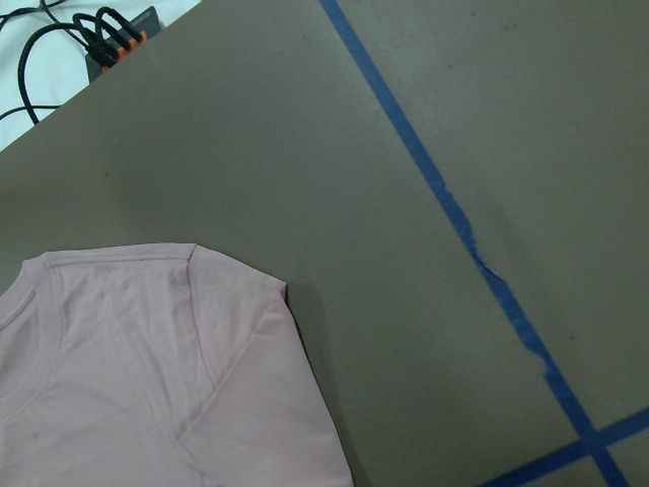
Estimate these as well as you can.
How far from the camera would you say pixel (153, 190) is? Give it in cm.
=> 36.4cm.
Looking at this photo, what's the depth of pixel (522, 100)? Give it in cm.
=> 30.0cm.
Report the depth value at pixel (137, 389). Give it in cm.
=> 34.8cm.
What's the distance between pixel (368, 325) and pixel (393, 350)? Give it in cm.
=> 2.3cm.
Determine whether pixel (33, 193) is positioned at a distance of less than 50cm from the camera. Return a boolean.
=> True
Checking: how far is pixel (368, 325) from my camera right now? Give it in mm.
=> 311mm.
